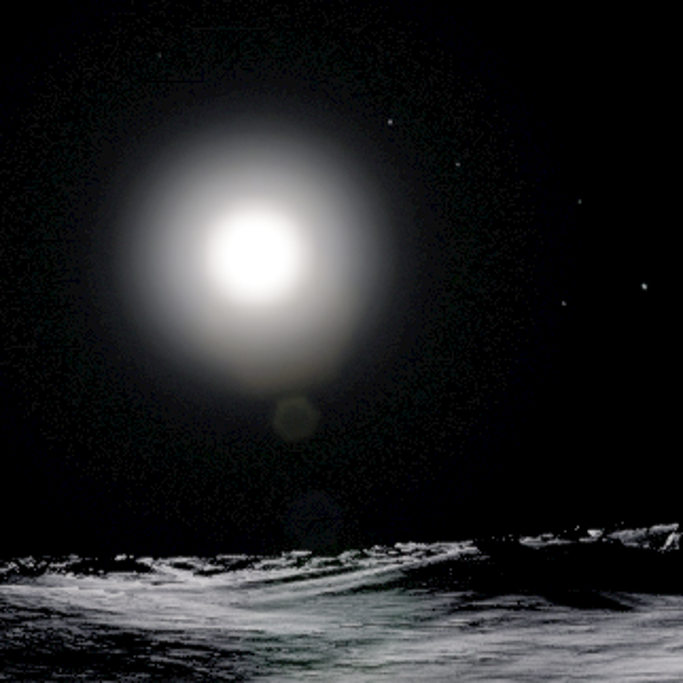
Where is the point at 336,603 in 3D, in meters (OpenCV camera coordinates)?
(-0.25, 12.26, 28.83)

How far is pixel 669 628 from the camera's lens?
2017cm

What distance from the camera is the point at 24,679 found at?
15.3m

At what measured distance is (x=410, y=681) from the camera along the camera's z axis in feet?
47.9

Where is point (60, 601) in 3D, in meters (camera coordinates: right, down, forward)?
(-11.90, 11.35, 26.40)

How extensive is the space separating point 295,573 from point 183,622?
3006cm

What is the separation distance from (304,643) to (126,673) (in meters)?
5.83

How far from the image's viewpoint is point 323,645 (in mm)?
19248

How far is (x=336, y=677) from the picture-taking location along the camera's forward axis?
1532 centimetres

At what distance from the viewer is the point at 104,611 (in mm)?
24679

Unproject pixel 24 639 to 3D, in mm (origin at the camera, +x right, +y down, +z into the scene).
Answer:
(-9812, 9454, 19013)

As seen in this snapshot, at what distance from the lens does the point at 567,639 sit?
19.3 meters

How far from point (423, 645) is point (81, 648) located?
1014 centimetres

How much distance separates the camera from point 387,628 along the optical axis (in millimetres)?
22115

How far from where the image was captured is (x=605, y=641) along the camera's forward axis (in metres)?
18.7
